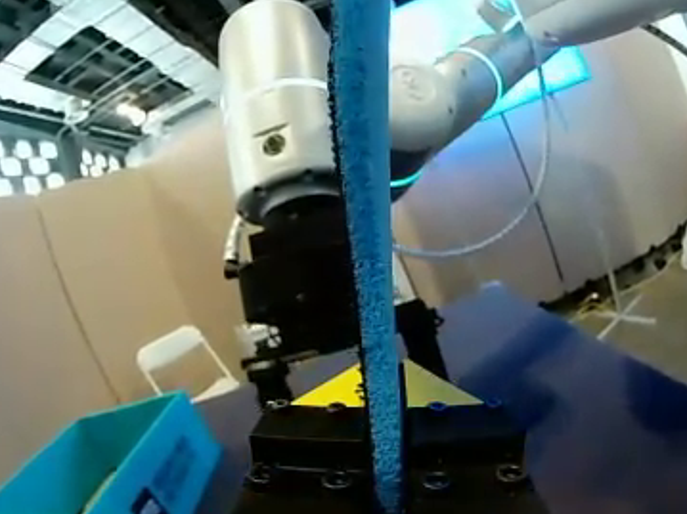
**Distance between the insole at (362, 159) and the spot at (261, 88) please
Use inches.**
9.7 in

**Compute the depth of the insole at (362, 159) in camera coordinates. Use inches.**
2.2 in

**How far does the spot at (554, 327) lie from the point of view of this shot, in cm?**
60.7 cm

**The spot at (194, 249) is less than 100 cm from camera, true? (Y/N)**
N

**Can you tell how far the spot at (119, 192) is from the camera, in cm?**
235.2 cm

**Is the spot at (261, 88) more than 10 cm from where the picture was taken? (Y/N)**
Y

